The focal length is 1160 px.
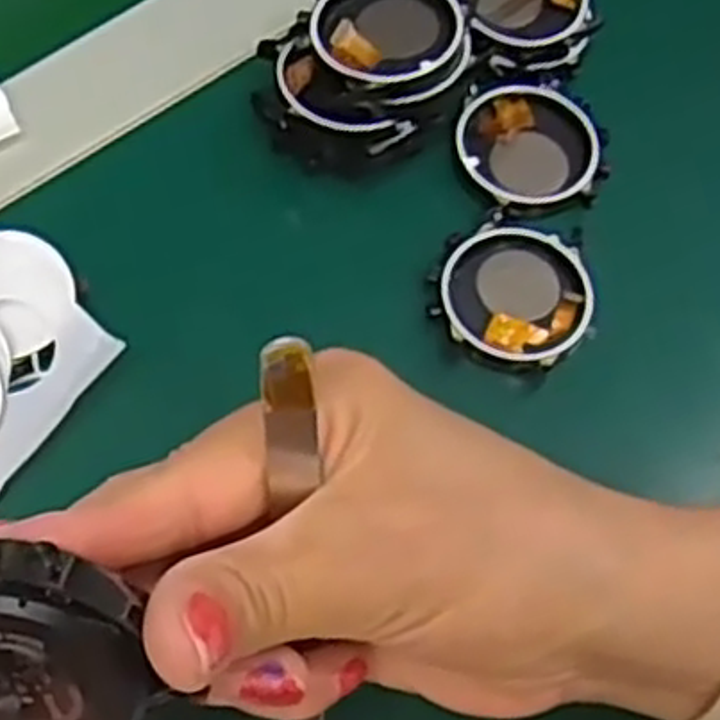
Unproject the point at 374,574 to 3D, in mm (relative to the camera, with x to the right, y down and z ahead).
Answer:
(2, 38, 206)

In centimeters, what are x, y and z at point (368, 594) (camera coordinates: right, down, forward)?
(0.1, 4.2, 20.5)

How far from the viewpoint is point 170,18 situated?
394mm

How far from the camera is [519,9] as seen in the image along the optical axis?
1.299 feet

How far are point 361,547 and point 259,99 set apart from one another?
0.208 metres

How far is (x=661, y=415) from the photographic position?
30.99 inches

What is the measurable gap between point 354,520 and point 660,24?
57.1cm

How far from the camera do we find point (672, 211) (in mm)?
748

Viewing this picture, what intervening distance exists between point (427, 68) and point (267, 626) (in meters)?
0.198

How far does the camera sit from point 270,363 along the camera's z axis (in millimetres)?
203

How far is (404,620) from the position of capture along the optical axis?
208mm

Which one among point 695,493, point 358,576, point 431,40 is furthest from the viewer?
point 695,493

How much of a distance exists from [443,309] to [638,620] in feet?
0.463

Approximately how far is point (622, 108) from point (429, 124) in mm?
412

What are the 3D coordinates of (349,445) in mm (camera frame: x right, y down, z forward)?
(-2, 16, 221)

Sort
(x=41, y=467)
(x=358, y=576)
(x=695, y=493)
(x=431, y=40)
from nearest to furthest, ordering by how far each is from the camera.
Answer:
(x=358, y=576) < (x=41, y=467) < (x=431, y=40) < (x=695, y=493)

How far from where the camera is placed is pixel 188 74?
378 mm

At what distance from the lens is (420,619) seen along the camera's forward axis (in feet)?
0.684

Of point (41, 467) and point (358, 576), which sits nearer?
point (358, 576)

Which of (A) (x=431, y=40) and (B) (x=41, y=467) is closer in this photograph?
(B) (x=41, y=467)

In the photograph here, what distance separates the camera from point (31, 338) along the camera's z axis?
32.8cm

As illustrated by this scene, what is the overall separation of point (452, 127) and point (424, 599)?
0.205 m
